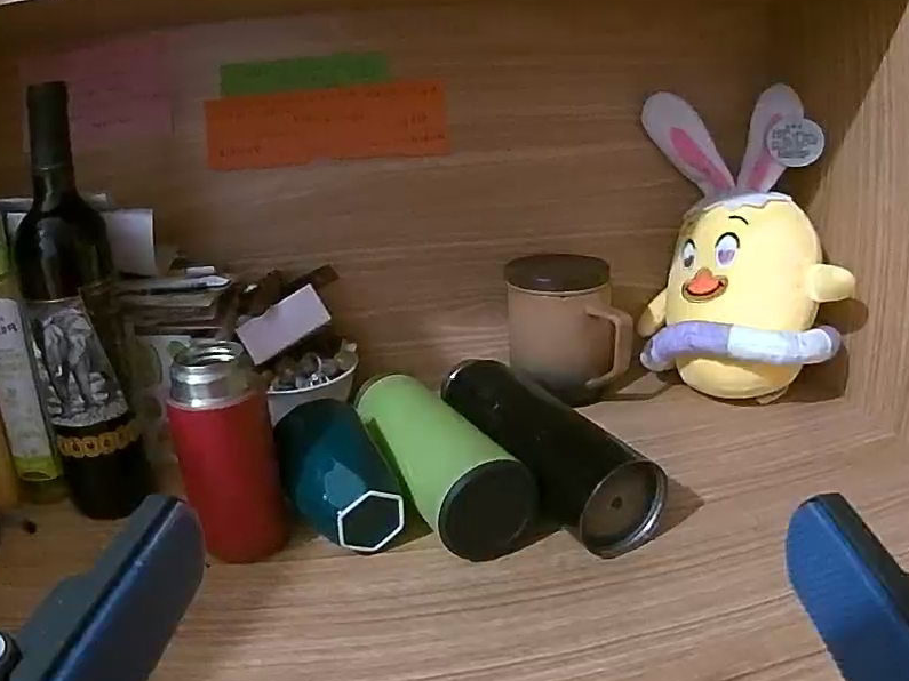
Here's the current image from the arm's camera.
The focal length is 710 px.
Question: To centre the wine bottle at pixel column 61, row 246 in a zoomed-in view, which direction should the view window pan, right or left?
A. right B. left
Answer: B.

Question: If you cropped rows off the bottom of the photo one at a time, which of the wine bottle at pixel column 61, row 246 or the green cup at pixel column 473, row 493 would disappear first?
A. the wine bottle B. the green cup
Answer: B.

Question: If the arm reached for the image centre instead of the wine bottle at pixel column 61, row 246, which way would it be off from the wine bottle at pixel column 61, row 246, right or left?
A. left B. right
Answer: B.

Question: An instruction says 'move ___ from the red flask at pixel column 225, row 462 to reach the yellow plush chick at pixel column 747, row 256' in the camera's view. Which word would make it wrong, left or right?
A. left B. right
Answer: A.

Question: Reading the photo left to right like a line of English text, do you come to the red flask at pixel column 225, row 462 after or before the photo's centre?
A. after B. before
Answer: B.

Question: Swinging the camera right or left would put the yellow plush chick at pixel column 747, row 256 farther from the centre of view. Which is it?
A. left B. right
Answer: A.

